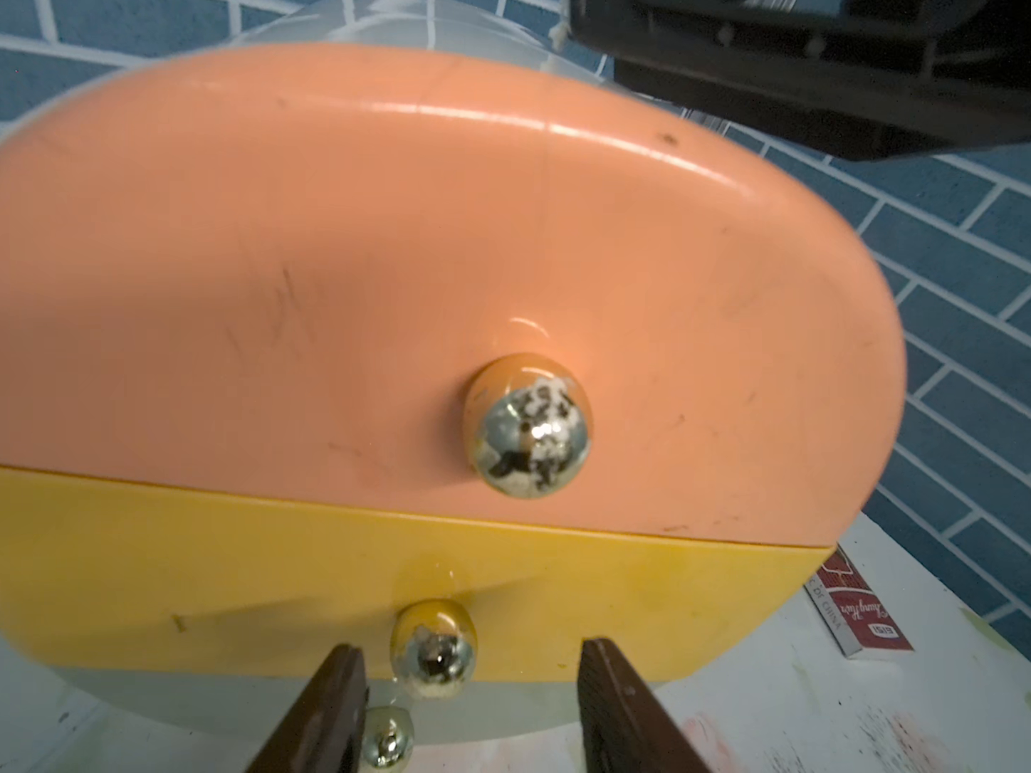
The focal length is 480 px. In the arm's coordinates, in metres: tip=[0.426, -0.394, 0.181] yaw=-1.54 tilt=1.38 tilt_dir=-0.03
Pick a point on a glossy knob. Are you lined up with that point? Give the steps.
Glossy knob: pixel (528, 418)
Where the gripper would land if lowered vertically: (446, 691)
Gap right in the picture ≈ -0.006 m, ignoring height (the point only appears right of the landing spot because of the viewpoint)
Gap up in the picture ≈ 0.010 m
Picture right, in the arm's axes = (cos(yaw), sin(yaw)) = (cos(-1.54), sin(-1.54)) = (0.031, -1.000)
Picture up, in the arm's axes = (-sin(yaw), cos(yaw)) = (1.000, 0.031)
Move = gap right × picture right + gap up × picture up = -0.006 × (0.031, -1.000) + 0.010 × (1.000, 0.031) = (0.010, 0.006) m
Target = tip + move = (0.426, -0.394) + (0.010, 0.006) = (0.436, -0.388) m
Length of the move = √(0.010² + 0.006²) = 0.012 m
Lined up (within 0.02 m)? 0.012 < 0.02, so yes
